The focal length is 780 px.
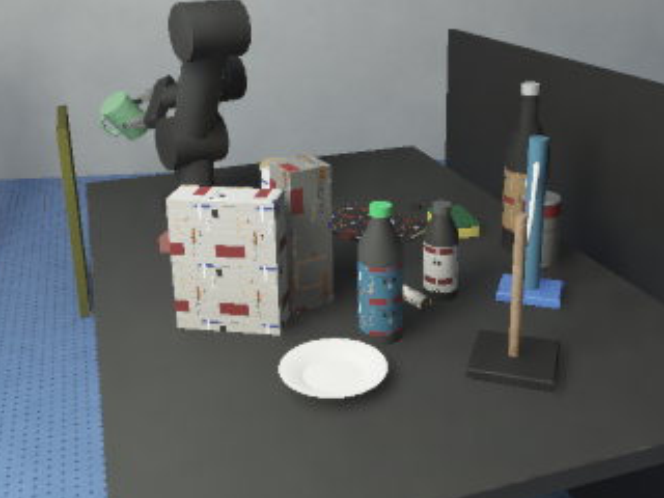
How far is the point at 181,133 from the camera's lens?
60.24 inches

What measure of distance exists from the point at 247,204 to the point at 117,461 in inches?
14.48

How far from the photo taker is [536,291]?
4.053 ft

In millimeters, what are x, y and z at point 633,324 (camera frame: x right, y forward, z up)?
(442, 1164, -110)

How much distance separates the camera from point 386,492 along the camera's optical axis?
85.4cm

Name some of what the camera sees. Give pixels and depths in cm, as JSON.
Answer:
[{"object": "plate", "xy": [333, 368], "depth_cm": 106.8}, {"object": "bottle", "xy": [440, 254], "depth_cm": 121.3}, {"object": "box", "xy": [229, 258], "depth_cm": 112.3}]

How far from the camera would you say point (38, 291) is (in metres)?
2.772

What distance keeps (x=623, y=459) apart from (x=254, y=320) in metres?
0.523

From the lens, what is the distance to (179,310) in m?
1.173

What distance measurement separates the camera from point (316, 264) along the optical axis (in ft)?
3.963

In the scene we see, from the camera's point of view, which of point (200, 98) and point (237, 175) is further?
point (237, 175)

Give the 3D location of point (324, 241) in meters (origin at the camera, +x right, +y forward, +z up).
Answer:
(-0.012, 1.201, 0.012)

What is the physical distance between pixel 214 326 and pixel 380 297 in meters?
0.257

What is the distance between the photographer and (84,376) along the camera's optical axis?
226.8cm

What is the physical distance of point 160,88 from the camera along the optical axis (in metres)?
1.837

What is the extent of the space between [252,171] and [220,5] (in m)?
0.566
